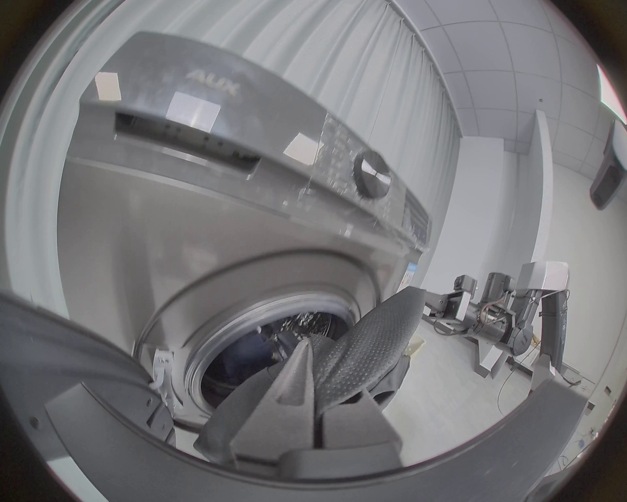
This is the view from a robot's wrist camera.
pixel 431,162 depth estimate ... 1402 mm
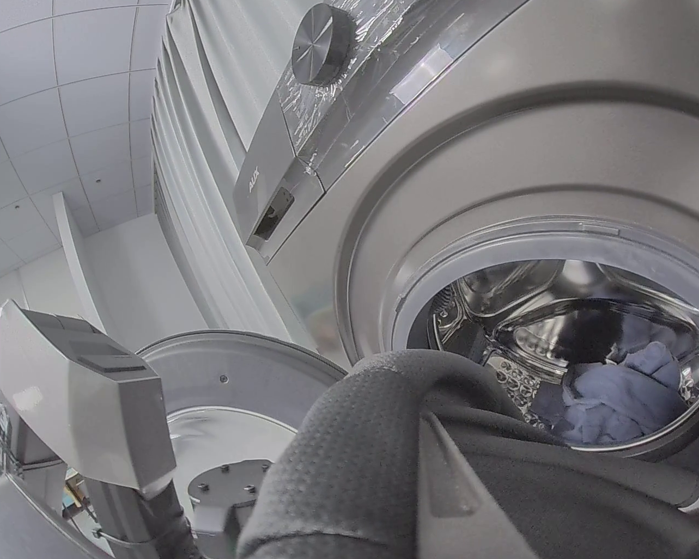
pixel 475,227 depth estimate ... 169 mm
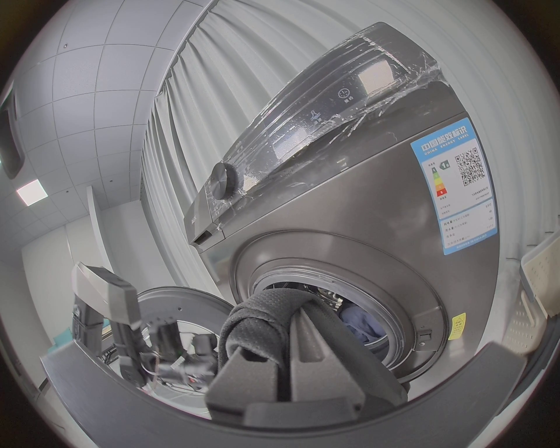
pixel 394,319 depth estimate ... 156 mm
